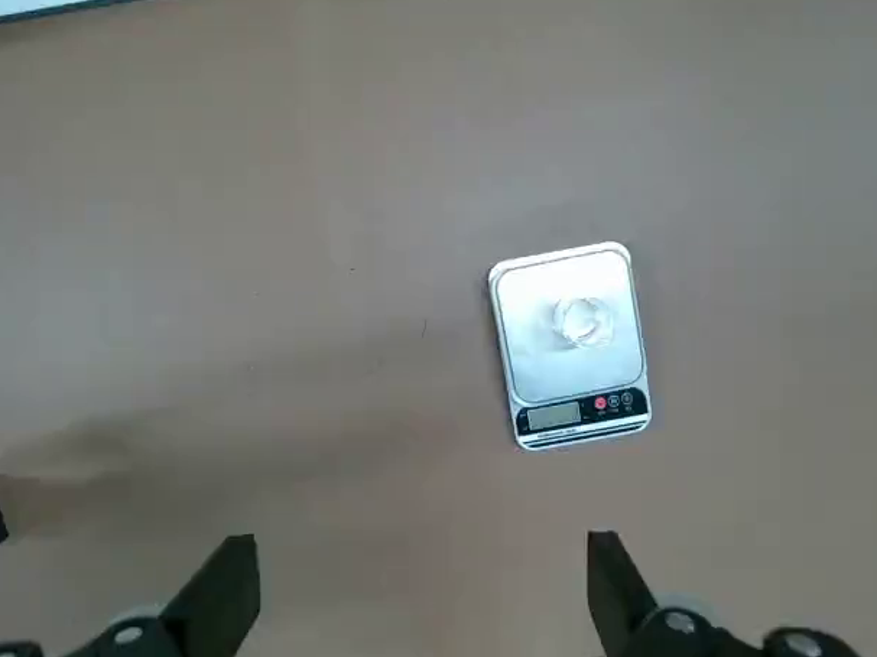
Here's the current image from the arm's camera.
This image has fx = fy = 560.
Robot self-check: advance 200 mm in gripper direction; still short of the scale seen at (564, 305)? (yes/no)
Yes

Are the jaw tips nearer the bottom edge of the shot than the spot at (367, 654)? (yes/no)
No

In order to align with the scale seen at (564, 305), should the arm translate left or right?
Right

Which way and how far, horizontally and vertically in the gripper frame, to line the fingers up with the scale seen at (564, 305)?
Right by 113 mm, then up by 42 mm

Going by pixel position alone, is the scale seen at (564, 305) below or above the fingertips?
Above

